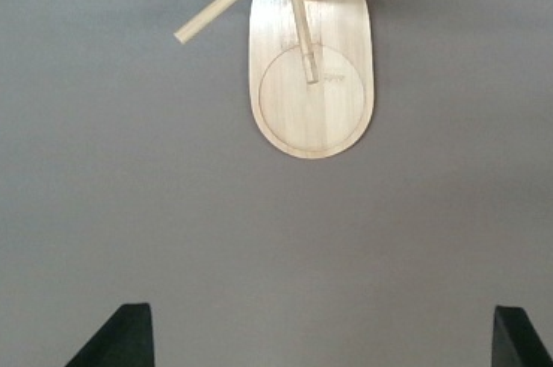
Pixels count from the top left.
- the rack at (x=308, y=64) offset left or right of the fingertips: 3.1 cm left
- fingertip approach offset of the rack at (x=308, y=64): 31.3 cm
- the rack at (x=308, y=64) vertical offset from gripper line, end-effector frame: 8.2 cm up
